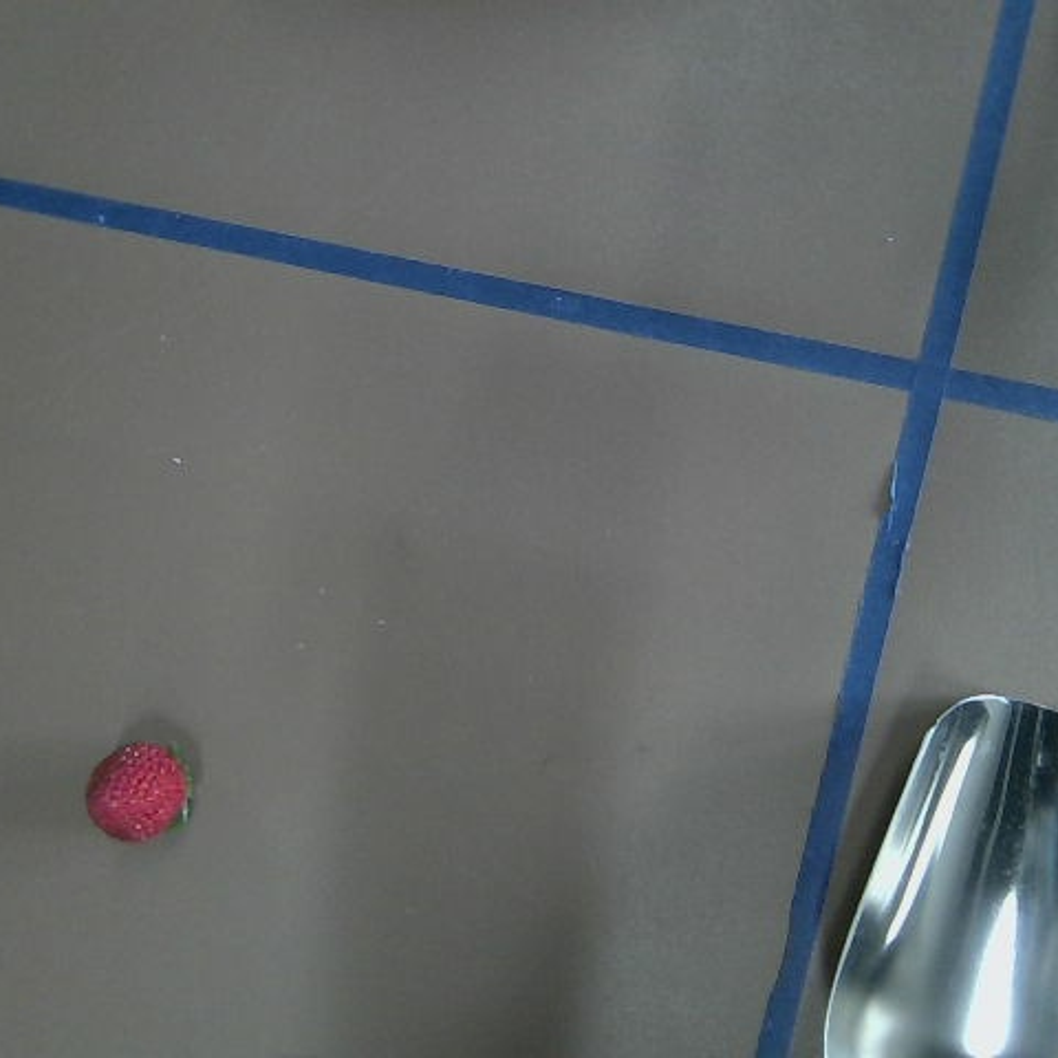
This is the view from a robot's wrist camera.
Question: Someone meant to say 'the right one' of the strawberry at (137, 792) and the metal scoop at (1015, 920), as the camera sees them, but said 'the left one' by mistake. Which did they intend, the strawberry at (137, 792) or the metal scoop at (1015, 920)?
Answer: the metal scoop

Question: Of the strawberry at (137, 792) or the metal scoop at (1015, 920), which would a right-moving sweep hit last?
Answer: the metal scoop

